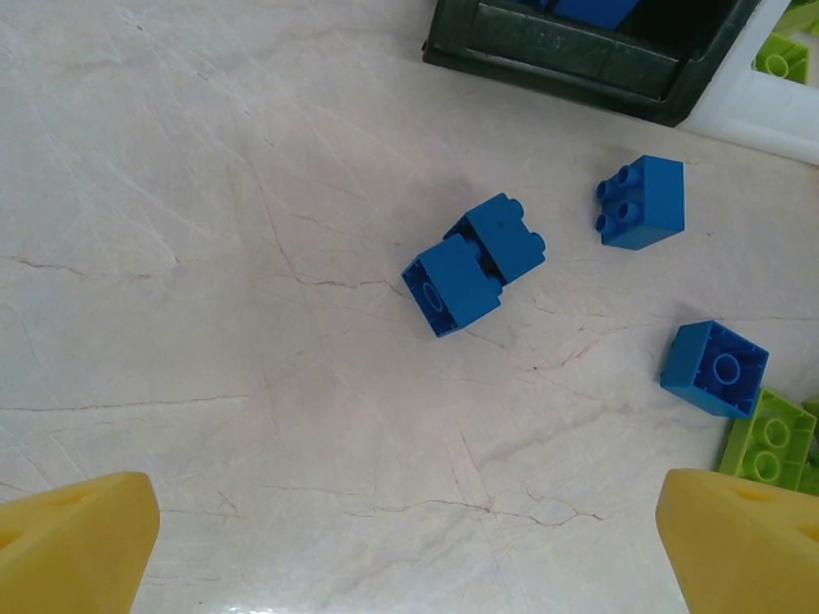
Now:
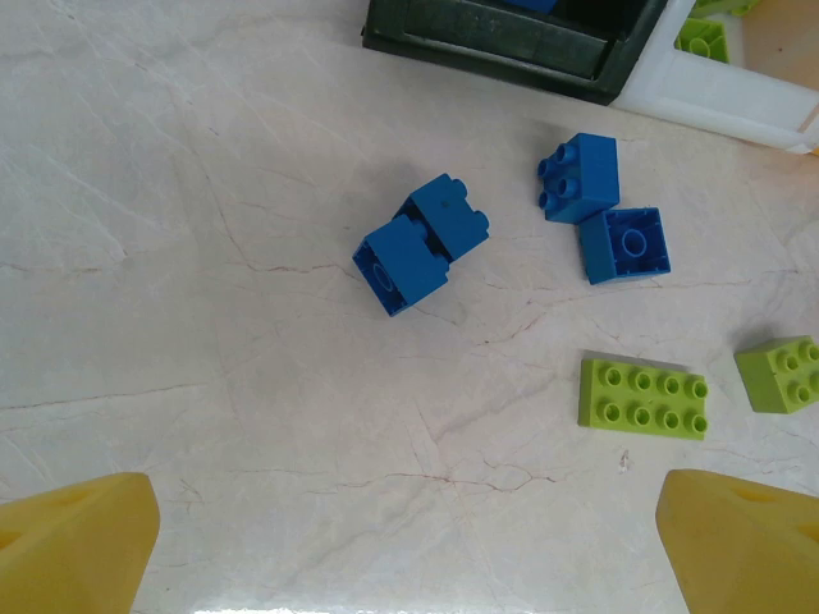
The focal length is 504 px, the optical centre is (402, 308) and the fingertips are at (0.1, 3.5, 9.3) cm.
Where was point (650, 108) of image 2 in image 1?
[720, 130]
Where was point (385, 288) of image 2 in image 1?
[435, 308]
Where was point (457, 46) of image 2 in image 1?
[520, 63]
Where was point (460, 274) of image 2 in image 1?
[511, 296]
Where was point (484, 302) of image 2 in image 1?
[534, 326]
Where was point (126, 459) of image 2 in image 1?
[166, 468]
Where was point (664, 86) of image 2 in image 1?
[737, 108]
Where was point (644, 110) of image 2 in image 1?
[712, 132]
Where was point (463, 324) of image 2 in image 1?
[512, 348]
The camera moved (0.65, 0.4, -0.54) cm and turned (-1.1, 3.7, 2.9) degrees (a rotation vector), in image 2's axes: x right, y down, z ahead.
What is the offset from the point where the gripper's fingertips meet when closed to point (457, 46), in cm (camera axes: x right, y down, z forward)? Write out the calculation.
In image 1: (520, 63)
Lens distortion: small
With the camera's turn undone = (520, 63) rotated by (1.1, -3.7, -2.9) degrees = (474, 49)
Shift in x = 474 - 457 = 17 px
Pixels from centre = 474 - 402 = 72 px
Depth = (focal length * move right - pixels from centre * move ahead) / shift = (504 * 0.65 - 72 * (-0.54)) / 17 = (327.6 - (-38.88)) / 17 = 366.48 / 17 = 21.6 cm
Right of the camera = (x - centre x) * depth / focal length = (457 - 402) * 21.6 / 504 = 2.4 cm
Down from the camera = (y - centre y) * depth / focal length = (46 - 308) * 21.6 / 504 = -11.2 cm
From the fingertips = (right, down, depth) - fingertips = (2.4, -11.2, 21.6) - (0.1, 3.5, 9.3) = (2.3, -14.7, 12.3) cm
Would closing now pinch that exact spot? no
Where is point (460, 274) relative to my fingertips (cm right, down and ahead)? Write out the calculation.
In image 1: (511, 296)
Lens distortion: small
With the camera's turn undone = (511, 296) rotated by (1.1, -3.7, -2.9) degrees = (476, 282)
Shift in x = 476 - 460 = 16 px
Pixels from centre = 476 - 402 = 74 px
Depth = (focal length * move right - pixels from centre * move ahead) / shift = (504 * 0.65 - 74 * (-0.54)) / 16 = (327.6 - (-39.96)) / 16 = 367.56 / 16 = 23.0 cm
Right of the camera = (x - centre x) * depth / focal length = (460 - 402) * 23.0 / 504 = 2.6 cm
Down from the camera = (y - centre y) * depth / focal length = (274 - 308) * 23.0 / 504 = -1.6 cm
From the fingertips = (right, down, depth) - fingertips = (2.6, -1.6, 23.0) - (0.1, 3.5, 9.3) = (2.5, -5.1, 13.7) cm
Would closing now pinch that exact spot? no
